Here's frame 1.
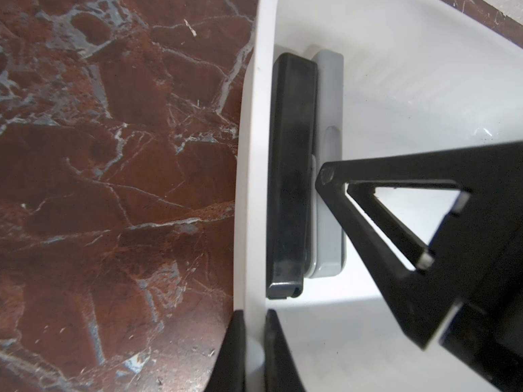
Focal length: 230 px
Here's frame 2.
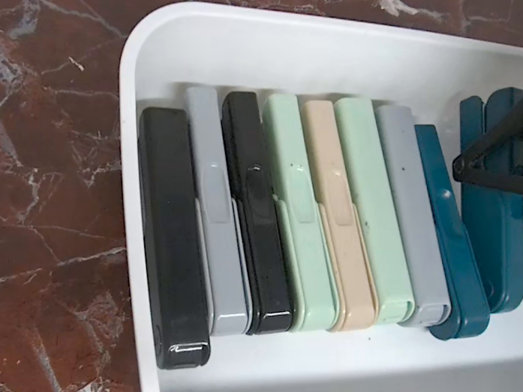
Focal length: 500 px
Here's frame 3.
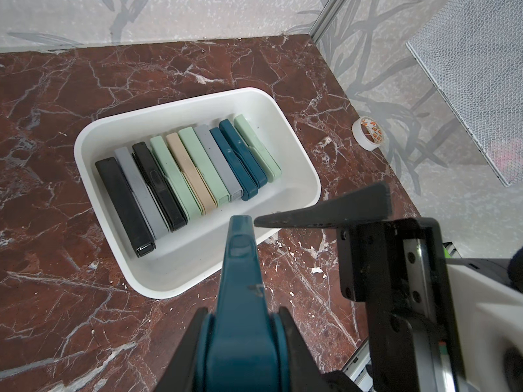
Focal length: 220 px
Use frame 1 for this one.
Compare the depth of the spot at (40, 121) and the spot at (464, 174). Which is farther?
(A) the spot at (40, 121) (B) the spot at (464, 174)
(A)
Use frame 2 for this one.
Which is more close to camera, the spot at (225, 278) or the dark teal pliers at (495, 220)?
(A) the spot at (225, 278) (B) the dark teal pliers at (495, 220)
(A)
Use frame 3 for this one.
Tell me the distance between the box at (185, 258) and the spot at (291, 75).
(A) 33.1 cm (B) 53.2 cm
(B)
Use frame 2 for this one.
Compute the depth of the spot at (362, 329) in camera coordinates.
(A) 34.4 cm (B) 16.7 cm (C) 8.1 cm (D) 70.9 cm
(A)
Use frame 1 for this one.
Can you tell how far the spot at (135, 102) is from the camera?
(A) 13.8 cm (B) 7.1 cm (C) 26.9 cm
(A)
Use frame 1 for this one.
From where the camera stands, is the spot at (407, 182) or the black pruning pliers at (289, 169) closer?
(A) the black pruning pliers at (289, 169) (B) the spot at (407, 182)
(B)
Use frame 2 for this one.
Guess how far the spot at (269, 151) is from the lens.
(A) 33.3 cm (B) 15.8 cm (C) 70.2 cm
(A)
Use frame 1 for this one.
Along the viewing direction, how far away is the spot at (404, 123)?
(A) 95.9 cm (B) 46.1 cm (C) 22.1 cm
(C)
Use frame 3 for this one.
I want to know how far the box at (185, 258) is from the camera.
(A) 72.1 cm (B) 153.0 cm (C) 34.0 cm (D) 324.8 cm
(C)
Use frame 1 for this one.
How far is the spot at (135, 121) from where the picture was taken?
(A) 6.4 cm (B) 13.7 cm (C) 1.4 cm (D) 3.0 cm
(B)
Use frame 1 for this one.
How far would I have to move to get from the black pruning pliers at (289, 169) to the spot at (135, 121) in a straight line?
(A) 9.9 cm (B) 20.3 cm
(A)
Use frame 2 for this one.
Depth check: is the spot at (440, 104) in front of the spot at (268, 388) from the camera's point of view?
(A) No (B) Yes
(A)
